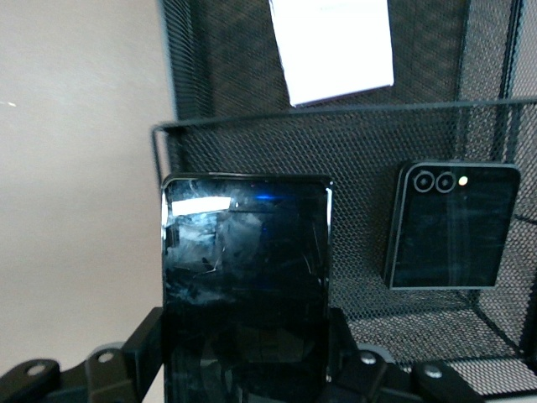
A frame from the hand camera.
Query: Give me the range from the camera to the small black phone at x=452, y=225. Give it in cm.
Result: 19.9 cm
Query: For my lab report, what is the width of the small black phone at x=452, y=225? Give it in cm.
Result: 7.3 cm
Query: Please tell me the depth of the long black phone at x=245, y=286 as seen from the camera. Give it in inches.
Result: 5.5 in
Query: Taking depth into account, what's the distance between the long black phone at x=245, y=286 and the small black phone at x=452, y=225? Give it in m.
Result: 0.138 m
